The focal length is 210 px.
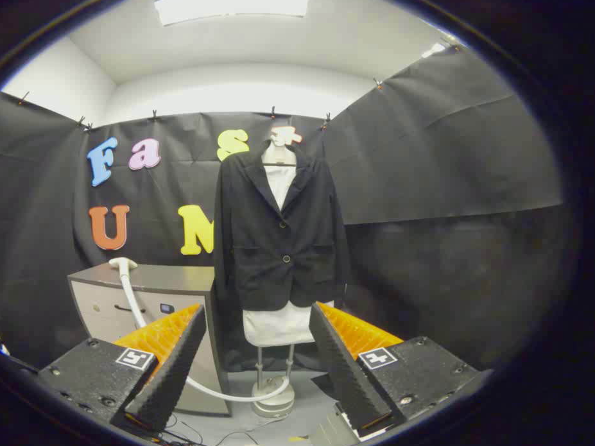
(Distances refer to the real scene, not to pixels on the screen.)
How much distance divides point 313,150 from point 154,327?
1.34 metres

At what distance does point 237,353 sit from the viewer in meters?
1.06

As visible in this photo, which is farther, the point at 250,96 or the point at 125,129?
the point at 250,96

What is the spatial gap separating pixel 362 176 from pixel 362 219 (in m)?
0.24

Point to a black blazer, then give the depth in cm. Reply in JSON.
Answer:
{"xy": [281, 230], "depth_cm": 69.0}

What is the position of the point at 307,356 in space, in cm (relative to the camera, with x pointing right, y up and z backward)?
(12.6, -111.2, -121.0)

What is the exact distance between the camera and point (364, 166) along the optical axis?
93.7 cm

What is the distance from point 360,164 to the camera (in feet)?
3.15

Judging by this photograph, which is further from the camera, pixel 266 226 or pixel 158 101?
pixel 158 101

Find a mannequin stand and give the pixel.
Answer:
[275,402]

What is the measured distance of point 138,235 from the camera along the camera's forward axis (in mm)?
917

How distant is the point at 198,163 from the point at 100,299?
3.154ft

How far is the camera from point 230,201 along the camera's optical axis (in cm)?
66.4

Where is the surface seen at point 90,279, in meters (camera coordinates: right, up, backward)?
(-0.633, -0.209, -0.371)

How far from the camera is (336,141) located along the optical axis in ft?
3.62

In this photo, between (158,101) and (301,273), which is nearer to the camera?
(301,273)

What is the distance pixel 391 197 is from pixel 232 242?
0.66 m

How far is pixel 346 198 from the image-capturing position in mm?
1044

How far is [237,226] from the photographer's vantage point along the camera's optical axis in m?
0.65
